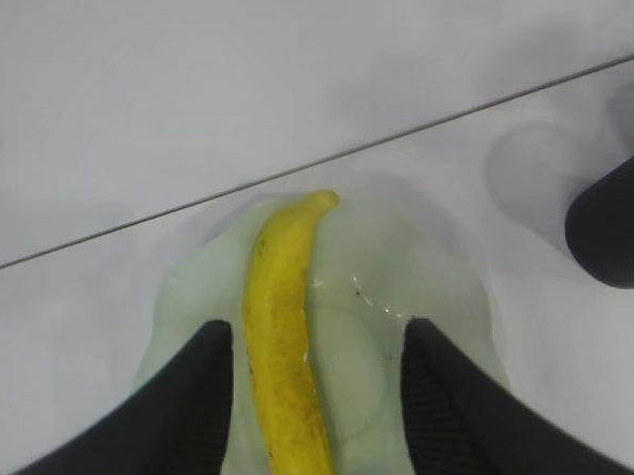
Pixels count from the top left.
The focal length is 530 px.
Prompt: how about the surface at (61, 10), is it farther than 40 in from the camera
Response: No.

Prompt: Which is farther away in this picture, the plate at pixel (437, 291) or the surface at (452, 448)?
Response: plate at pixel (437, 291)

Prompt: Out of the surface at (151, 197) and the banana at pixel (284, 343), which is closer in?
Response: banana at pixel (284, 343)

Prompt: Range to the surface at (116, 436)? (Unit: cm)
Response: 7.5

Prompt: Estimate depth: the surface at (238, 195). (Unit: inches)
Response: 15.3

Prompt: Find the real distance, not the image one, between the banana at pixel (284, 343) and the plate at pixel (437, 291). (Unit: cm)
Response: 10.3

